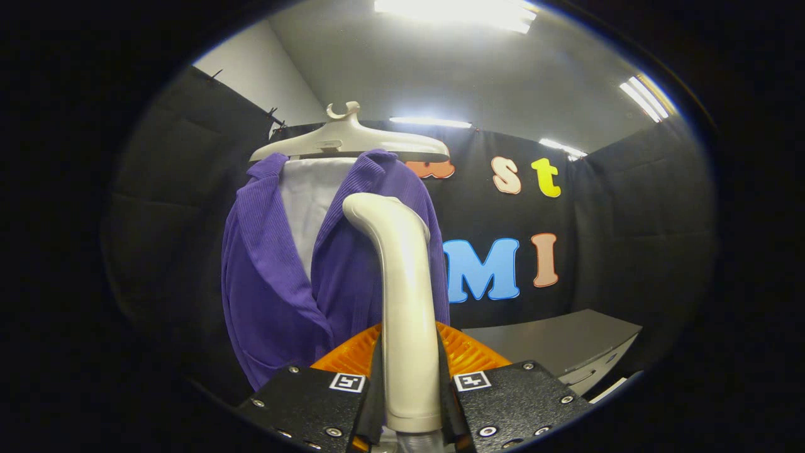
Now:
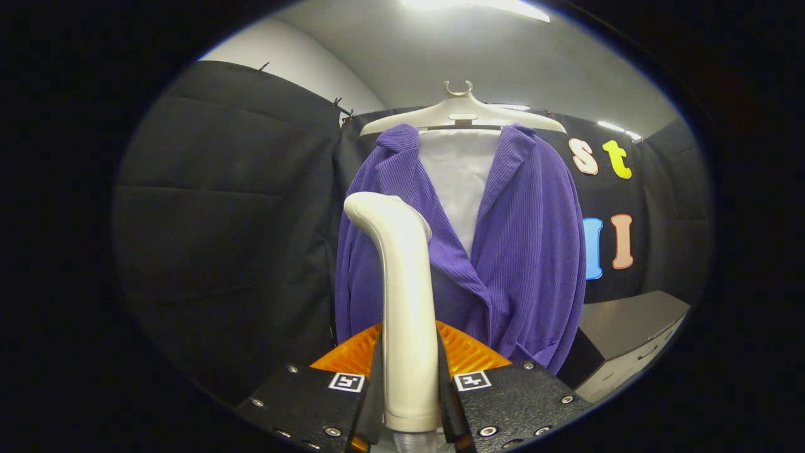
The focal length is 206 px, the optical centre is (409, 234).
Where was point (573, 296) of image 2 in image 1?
hidden
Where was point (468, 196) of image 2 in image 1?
[313, 228]
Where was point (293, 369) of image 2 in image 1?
on the gripper
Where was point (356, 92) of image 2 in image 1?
[298, 102]
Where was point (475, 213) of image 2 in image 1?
[313, 244]
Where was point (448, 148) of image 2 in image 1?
[306, 178]
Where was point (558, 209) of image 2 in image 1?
hidden
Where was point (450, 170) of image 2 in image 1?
[303, 202]
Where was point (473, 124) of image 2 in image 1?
[339, 152]
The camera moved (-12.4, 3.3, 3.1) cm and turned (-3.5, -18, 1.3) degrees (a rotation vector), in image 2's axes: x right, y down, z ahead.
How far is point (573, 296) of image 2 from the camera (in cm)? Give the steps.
In image 1: hidden, so can't triangulate
Depth by eye ≈ 21.1 cm
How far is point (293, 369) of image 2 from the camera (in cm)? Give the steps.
In image 1: it moves with the camera, so can't triangulate
Depth by eye ≈ 6.0 cm
